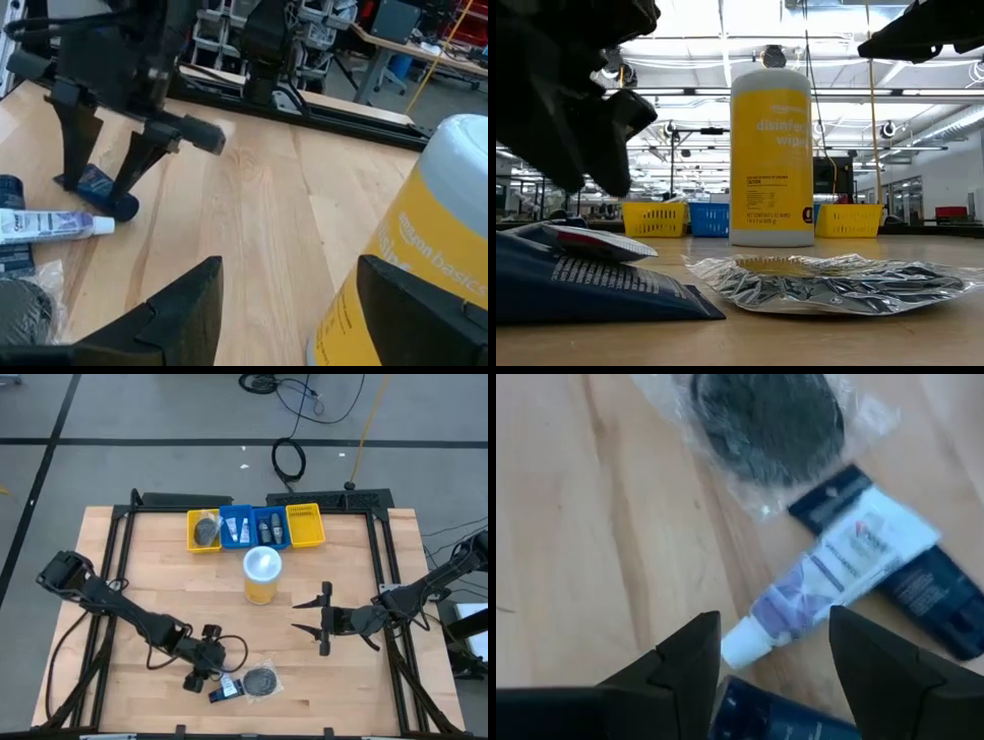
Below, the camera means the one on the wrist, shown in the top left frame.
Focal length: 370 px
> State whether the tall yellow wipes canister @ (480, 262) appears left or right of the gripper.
right
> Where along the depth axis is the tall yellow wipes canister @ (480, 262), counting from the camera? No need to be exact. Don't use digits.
one hundred sixty-nine millimetres
